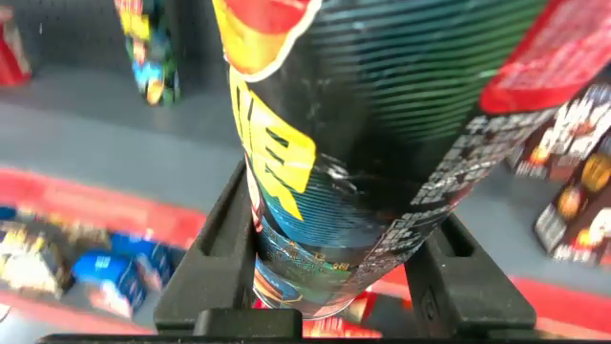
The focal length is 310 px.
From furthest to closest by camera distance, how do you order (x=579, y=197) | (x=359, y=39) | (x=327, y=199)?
(x=579, y=197)
(x=327, y=199)
(x=359, y=39)

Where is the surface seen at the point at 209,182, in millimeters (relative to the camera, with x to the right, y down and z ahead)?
(-125, 13, 411)

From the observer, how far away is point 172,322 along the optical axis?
0.07 meters

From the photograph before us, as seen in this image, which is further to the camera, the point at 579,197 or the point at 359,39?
the point at 579,197

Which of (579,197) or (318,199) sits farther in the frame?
(579,197)

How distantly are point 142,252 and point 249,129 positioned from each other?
0.67 meters

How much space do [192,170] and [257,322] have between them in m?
0.39

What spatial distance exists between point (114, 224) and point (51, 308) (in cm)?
44.6

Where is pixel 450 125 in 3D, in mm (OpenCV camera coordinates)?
(21, -7, 45)

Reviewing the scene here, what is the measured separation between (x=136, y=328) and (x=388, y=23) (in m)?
0.76

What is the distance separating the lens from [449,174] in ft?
0.18

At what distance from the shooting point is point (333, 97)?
4.4 cm

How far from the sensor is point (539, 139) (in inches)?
15.24

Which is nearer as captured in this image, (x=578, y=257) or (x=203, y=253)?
(x=203, y=253)

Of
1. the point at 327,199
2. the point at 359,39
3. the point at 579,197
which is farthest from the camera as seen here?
the point at 579,197

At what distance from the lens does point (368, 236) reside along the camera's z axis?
2.72 inches

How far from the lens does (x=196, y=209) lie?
14.92 inches

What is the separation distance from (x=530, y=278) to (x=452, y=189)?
36.4cm

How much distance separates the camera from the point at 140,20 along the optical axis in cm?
41.2

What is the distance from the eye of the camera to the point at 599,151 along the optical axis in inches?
10.57

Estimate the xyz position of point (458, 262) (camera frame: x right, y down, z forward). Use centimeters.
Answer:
(4.0, 2.3, 8.0)

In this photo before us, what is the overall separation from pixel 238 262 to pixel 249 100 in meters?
0.04

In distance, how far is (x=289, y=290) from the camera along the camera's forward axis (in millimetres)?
101
